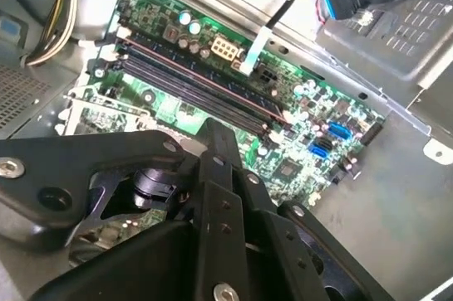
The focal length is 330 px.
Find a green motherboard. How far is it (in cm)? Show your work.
Pixel: (313, 136)
Opposite edges: (101, 51), (364, 145)
Apparent size = sqrt((364 - 101)^2 + (145 - 51)^2) = 279 px
Actual size: about 24.0 cm
Depth = focal length * actual size / apparent size = 330 * 24.0 / 279 = 28.4 cm
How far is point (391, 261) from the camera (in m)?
0.230
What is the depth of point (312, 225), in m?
0.112
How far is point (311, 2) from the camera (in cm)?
25.2
